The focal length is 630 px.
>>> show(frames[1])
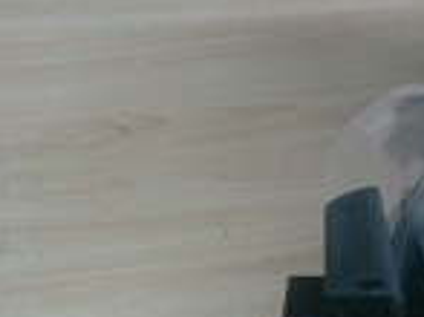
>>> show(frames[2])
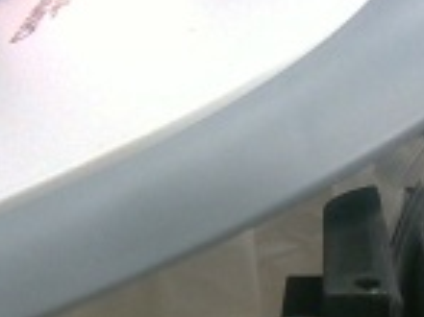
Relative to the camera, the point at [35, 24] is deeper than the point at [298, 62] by 8 centimeters.
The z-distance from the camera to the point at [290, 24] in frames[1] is 43 centimeters.
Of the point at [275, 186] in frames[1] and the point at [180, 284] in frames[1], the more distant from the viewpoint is the point at [275, 186] in frames[1].
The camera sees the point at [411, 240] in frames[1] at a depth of 9 centimeters.
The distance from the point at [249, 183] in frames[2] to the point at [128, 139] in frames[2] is 2 centimeters.
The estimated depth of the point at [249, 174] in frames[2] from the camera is 7 centimeters.
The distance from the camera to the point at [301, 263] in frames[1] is 26 centimeters.
